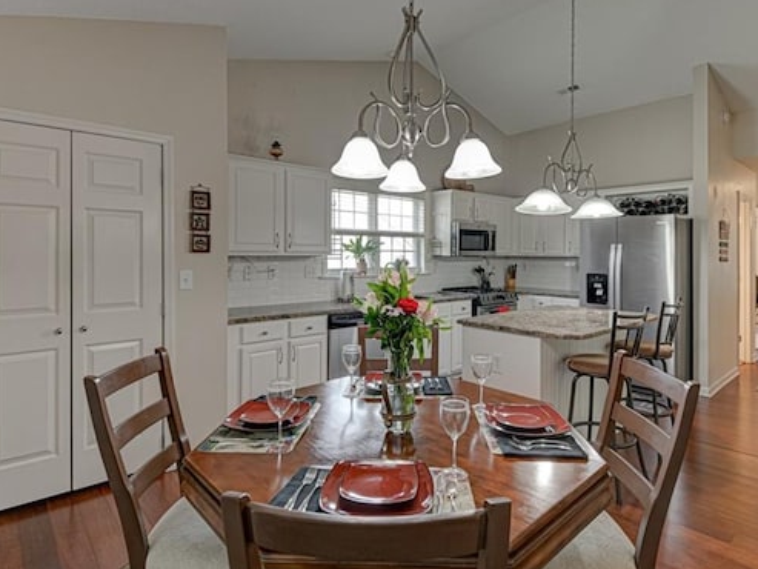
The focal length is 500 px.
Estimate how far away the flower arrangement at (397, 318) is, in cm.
159.4
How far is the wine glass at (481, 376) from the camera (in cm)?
179.5
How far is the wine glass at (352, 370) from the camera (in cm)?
203.4
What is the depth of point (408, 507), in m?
1.18
